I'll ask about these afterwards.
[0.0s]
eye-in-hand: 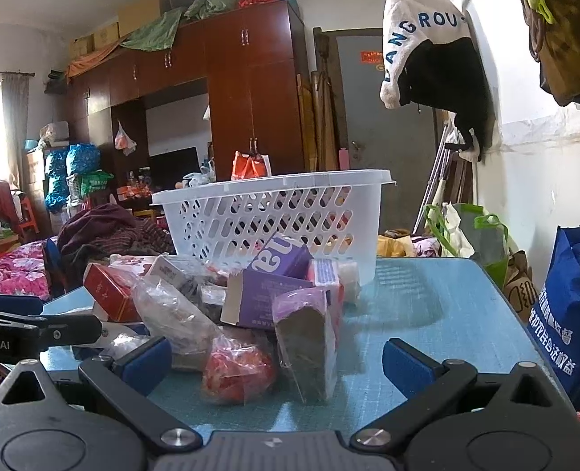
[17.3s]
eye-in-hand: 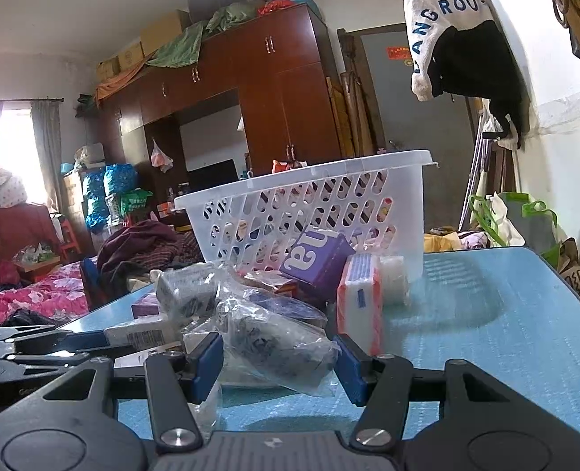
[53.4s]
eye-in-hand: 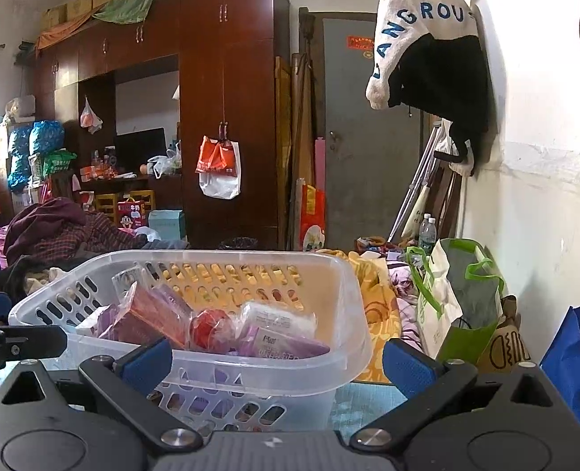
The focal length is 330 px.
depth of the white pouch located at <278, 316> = 300 mm
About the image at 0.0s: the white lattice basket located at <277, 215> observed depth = 356 mm
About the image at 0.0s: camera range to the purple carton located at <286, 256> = 294 mm
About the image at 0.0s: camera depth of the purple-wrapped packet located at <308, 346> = 173 mm
